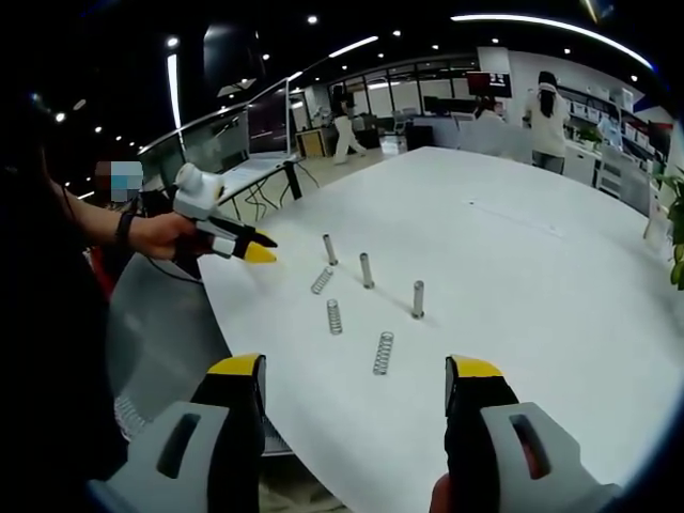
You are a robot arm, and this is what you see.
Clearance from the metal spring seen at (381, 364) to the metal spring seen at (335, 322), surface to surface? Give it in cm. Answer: 5
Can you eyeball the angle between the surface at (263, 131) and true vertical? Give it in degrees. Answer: 12
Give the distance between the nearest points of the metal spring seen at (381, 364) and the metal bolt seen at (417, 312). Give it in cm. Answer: 4
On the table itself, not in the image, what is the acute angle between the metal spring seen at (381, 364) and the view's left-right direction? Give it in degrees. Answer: 72
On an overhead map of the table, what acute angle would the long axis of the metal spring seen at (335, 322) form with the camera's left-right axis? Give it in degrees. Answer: 83
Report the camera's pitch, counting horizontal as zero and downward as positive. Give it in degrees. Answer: 35
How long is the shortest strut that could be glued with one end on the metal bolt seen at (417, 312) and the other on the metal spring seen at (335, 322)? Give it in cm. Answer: 9
